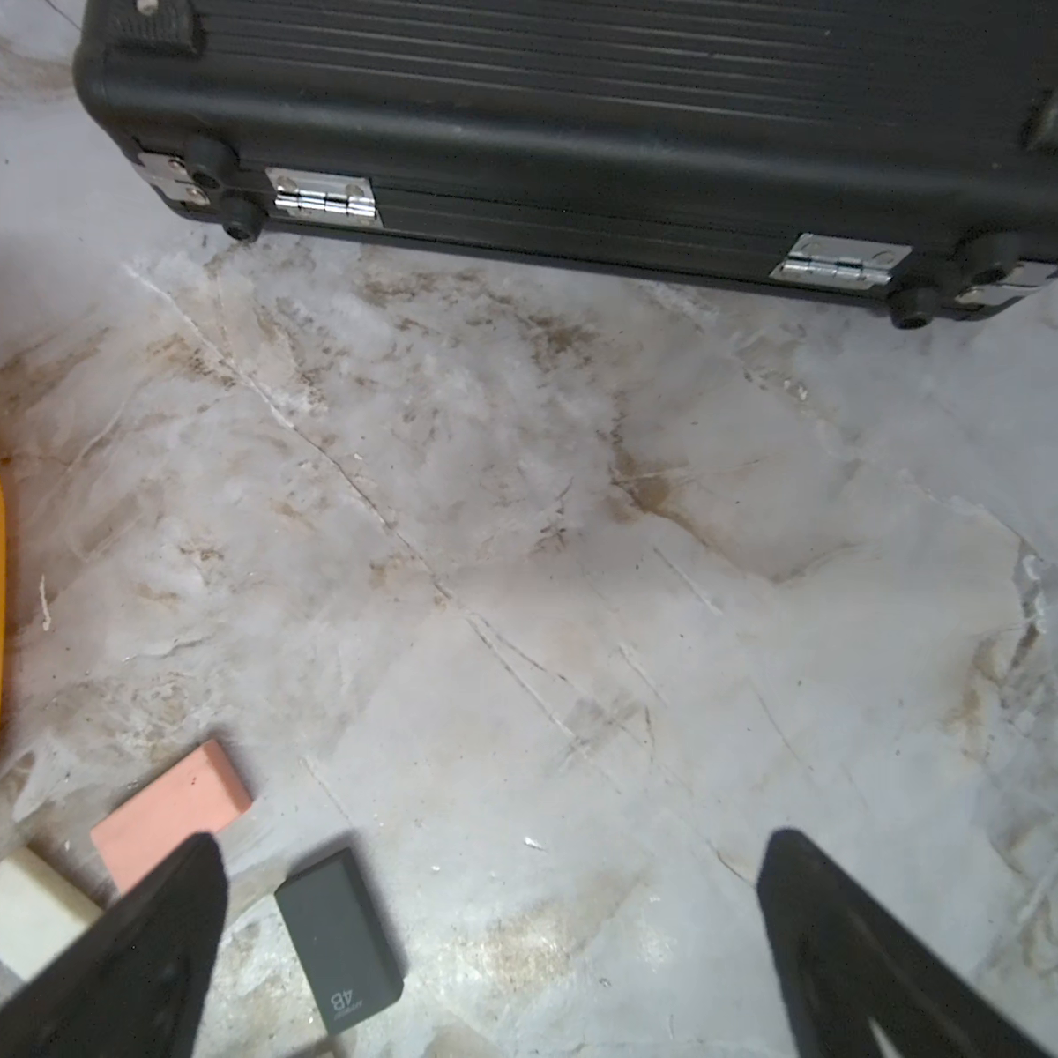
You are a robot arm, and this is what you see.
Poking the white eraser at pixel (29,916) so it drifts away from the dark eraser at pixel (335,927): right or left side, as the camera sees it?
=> right
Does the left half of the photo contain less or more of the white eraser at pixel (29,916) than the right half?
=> more
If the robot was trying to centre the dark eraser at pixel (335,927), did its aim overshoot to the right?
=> yes
